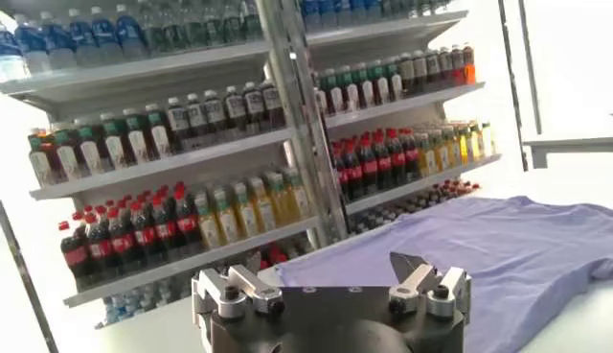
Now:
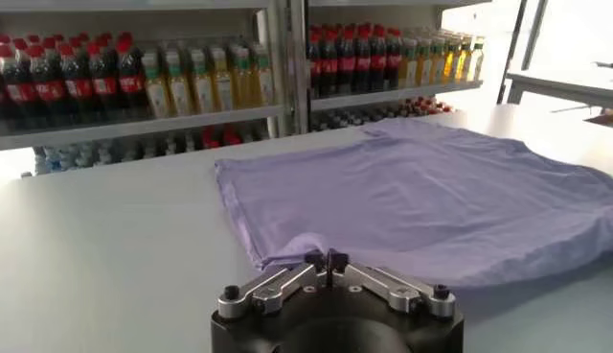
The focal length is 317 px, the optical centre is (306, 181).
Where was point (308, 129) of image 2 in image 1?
[347, 232]
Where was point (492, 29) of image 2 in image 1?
[493, 108]
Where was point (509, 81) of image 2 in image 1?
[527, 147]
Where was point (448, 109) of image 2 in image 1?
[477, 185]
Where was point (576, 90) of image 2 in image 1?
[596, 143]
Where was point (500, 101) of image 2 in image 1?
[526, 167]
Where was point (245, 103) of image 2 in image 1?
[286, 220]
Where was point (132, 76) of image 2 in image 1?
[188, 216]
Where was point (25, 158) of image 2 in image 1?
[95, 310]
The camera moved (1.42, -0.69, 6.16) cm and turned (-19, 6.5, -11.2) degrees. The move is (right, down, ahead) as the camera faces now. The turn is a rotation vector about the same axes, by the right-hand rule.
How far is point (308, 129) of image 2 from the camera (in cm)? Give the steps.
Same point in image 1: (347, 232)
Lens distortion: small
Without the rotation = (347, 232) rotated by (19, -6.5, 11.2) degrees = (310, 130)
Shift in x = 310 − 308 = 2 px, too small to triangulate
Estimated depth ≈ 112.9 cm
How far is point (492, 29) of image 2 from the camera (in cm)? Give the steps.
Same point in image 1: (493, 108)
Lens distortion: small
Without the rotation = (493, 108) rotated by (19, -6.5, 11.2) degrees = (487, 32)
Shift in x = 487 − 492 = -5 px, too small to triangulate
Estimated depth ≈ 163.1 cm
